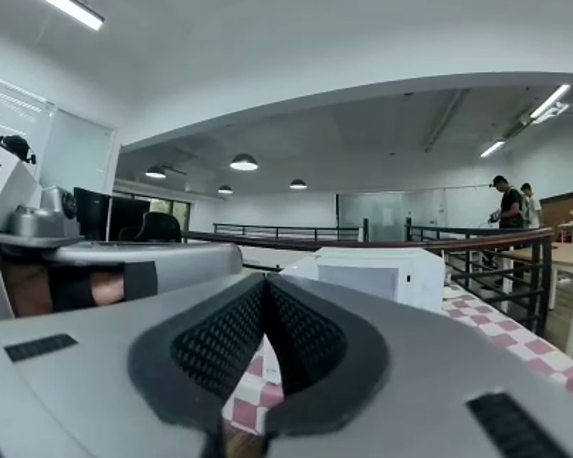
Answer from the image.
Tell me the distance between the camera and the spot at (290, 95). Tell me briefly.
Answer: Close to 5.2 ft.
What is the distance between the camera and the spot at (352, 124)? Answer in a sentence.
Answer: It's 14.2 ft away.
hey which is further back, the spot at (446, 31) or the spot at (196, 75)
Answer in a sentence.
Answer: The spot at (196, 75) is farther.
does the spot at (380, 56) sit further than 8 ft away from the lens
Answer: No.
